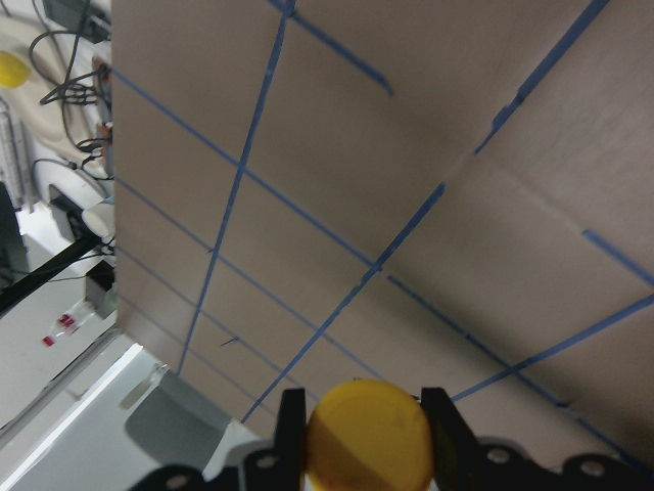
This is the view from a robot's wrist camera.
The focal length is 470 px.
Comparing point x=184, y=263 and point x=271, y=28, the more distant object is point x=184, y=263.
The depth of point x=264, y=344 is one hundred one centimetres.
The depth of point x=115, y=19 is sixty-one centimetres.
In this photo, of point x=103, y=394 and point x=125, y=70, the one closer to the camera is point x=125, y=70.
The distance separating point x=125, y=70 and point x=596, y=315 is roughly sixty-nine centimetres.
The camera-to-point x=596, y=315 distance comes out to fifty-four centimetres.
